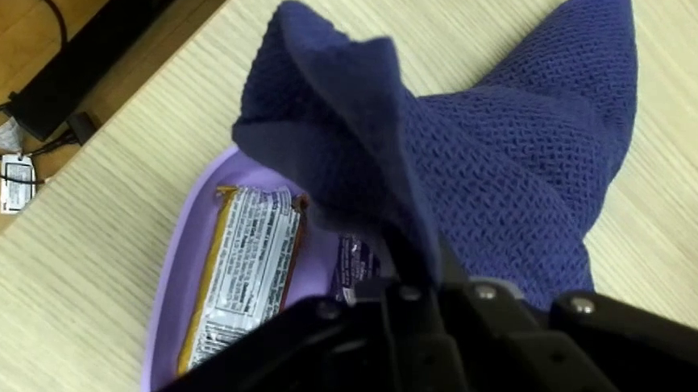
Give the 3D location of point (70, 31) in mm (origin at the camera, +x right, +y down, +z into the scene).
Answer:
(-461, -272, 948)

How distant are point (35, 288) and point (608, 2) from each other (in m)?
0.354

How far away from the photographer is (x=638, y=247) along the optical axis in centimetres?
39.1

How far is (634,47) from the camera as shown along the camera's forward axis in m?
0.367

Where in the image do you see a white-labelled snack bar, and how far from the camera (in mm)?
(246,264), 270 mm

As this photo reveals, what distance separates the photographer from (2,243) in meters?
0.259

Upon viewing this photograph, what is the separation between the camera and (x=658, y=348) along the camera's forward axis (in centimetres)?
11.0

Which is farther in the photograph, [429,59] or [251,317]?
[429,59]

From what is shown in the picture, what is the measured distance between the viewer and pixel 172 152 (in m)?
0.290

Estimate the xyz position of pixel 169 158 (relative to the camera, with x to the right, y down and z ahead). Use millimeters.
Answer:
(-90, -19, 289)

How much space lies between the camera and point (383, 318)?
0.122 metres

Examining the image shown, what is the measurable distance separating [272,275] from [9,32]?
0.875m

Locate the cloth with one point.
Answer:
(512, 154)

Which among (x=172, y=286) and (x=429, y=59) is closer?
(x=172, y=286)

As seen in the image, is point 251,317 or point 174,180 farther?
point 174,180

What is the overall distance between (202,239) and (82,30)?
0.737 metres

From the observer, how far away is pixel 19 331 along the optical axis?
0.259 m

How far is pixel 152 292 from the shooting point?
0.923ft

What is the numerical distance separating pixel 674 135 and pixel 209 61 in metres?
0.308
